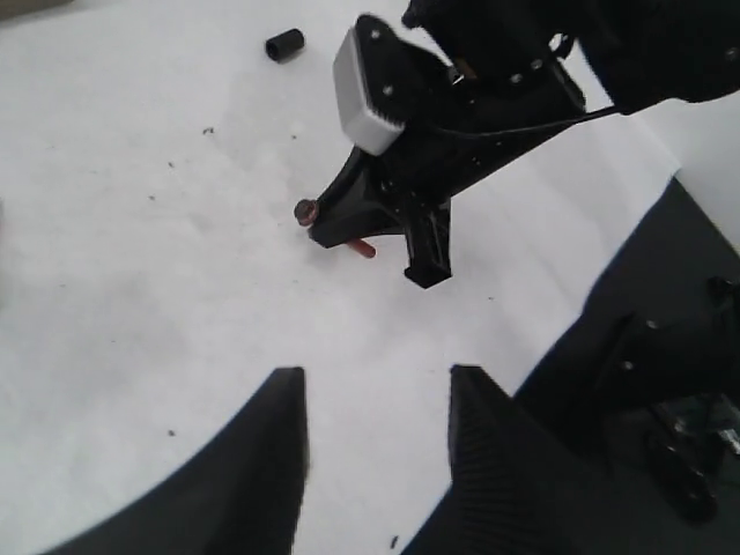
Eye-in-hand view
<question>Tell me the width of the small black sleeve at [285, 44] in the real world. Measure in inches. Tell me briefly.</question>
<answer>The estimated width of the small black sleeve at [285, 44] is 1.0 in.</answer>
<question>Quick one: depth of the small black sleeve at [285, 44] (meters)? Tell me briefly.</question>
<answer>The camera sees the small black sleeve at [285, 44] at a depth of 0.485 m.</answer>
